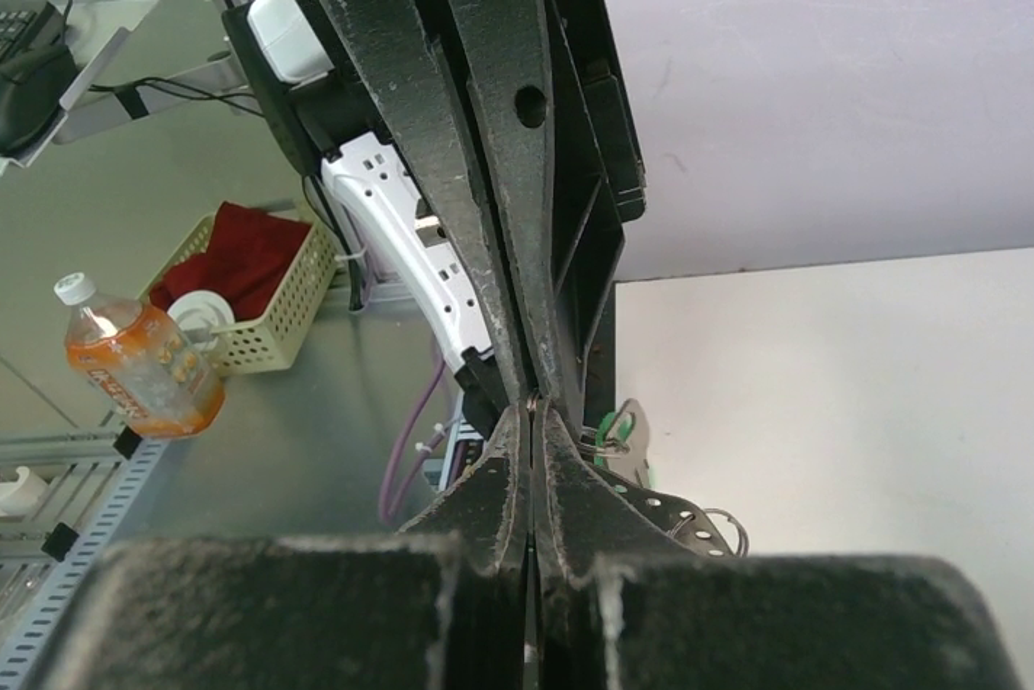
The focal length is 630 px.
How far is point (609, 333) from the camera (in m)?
0.700
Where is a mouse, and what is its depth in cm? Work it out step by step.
Location: (22, 86)
Endpoints: (3, 61), (40, 135)
Size in the image = sqrt((40 - 3)^2 + (135 - 61)^2) = 83 px
Real size: about 6.0 cm
Distance = focal length * real size / size in the image = 630 * 6.0 / 83 = 45.5 cm
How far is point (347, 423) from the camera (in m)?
0.668
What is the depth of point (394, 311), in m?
0.796
